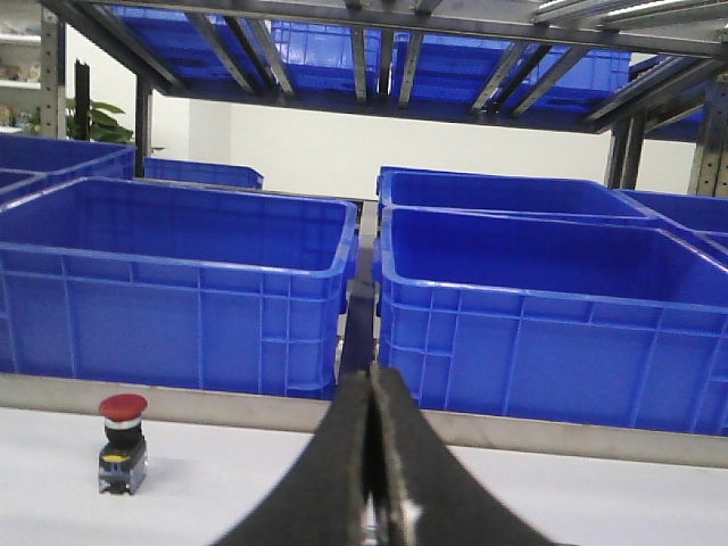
distance from the spot at (124, 470) to the spot at (477, 365) (metres)? A rough figure will do.
0.34 metres
How far apart, point to point, are the spot at (225, 200) and the spot at (333, 451) (metres)? A rough figure will do.
0.80 metres
What's the camera depth reading for the spot at (333, 451) (metres)? A rough figure will do.
0.08 metres
